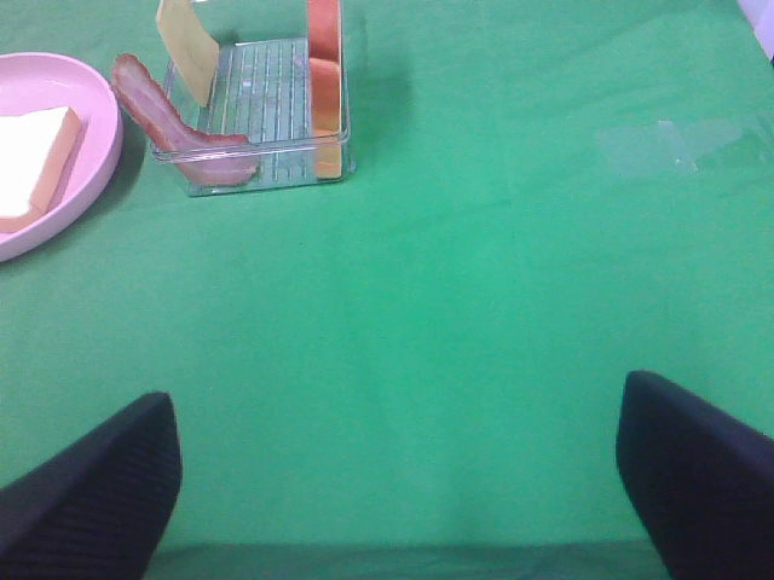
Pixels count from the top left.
Tell me the sideways distance I'd have to cover to line up with the bacon strip at (140, 96). (Unit: metres) Format: JSON Use signs: + is right.
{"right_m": -0.150}
how far ahead along the gripper direction is the bread slice at (39, 139)
(Unit: metres) Format: JSON
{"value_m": 0.350}
Tell me whether the bread slice at (39, 139) is left or right of the end effector. Format: JSON
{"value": "left"}
How far ahead of your fingertips is the bacon strip at (140, 96), counting only the way the gripper faces? (Unit: metres) Format: JSON
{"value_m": 0.304}
